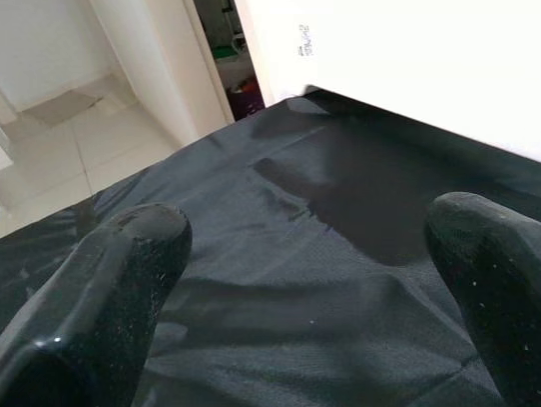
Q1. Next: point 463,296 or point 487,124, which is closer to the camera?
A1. Point 463,296.

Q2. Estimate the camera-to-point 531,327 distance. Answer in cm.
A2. Roughly 7 centimetres.

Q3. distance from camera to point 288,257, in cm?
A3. Roughly 25 centimetres.

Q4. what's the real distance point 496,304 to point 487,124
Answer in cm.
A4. Roughly 22 centimetres.

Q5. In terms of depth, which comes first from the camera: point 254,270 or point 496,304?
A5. Point 496,304.

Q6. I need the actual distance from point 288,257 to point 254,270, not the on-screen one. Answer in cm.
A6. Roughly 2 centimetres.

